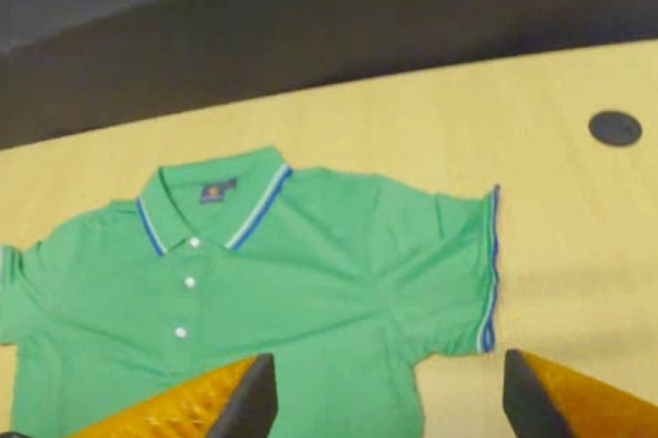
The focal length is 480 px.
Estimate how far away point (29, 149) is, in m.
0.613
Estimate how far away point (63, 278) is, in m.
0.417
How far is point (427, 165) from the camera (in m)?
0.447
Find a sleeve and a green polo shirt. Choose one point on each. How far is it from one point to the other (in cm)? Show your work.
Sleeve: at (436, 231), depth ≈ 39.0 cm
Green polo shirt: at (317, 269), depth ≈ 37.4 cm
Difference across the image ≈ 10.3 cm
Depth difference = 39.0 − 37.4 = 1.6 cm
Distance = √(difference across the image² + depth difference²) = √(10.3² + 1.6²) = 10.4 cm
